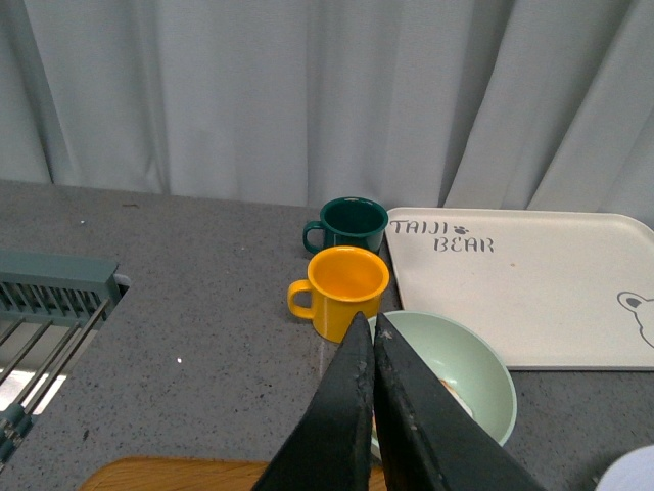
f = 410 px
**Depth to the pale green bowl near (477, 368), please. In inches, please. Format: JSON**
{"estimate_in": 13.2}

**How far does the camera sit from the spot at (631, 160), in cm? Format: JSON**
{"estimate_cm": 53.6}

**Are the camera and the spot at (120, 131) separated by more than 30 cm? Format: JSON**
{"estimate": true}

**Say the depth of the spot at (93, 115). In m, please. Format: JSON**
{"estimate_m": 0.540}

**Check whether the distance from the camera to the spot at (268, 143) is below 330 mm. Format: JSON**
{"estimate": false}

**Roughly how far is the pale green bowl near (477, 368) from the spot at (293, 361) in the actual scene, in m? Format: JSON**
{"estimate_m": 0.161}

